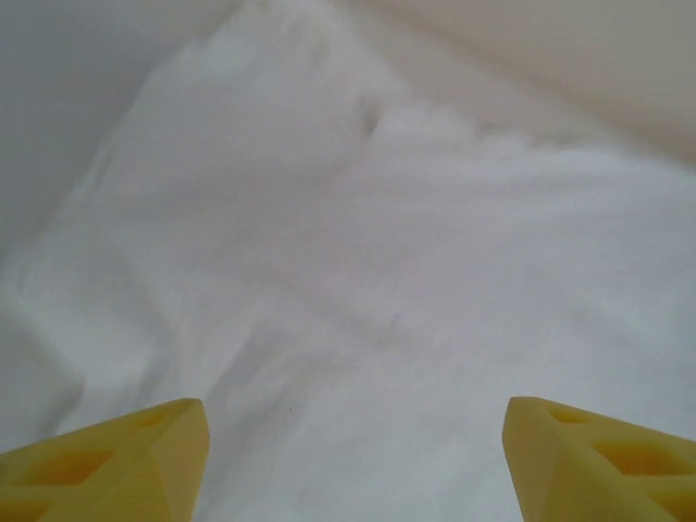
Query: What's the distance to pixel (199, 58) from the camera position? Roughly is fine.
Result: 28 centimeters
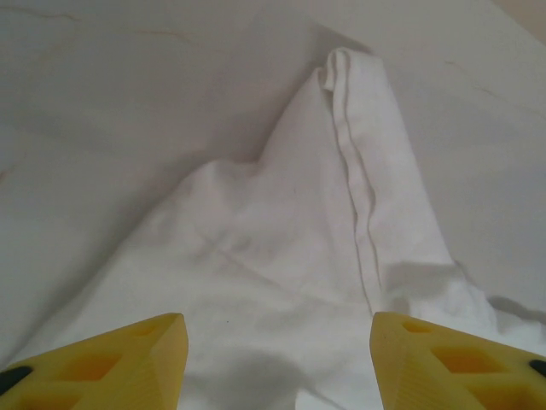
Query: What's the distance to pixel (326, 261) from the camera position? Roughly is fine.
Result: 18 centimeters
